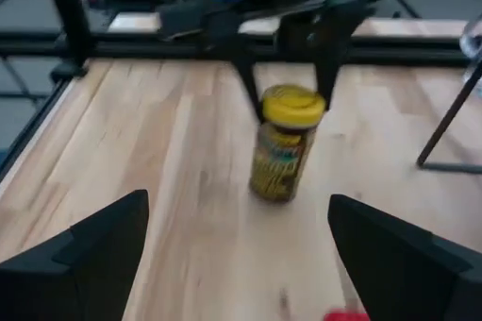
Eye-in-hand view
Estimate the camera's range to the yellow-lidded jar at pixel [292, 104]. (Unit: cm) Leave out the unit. 23.3
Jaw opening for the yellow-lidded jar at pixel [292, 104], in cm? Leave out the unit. 4.5
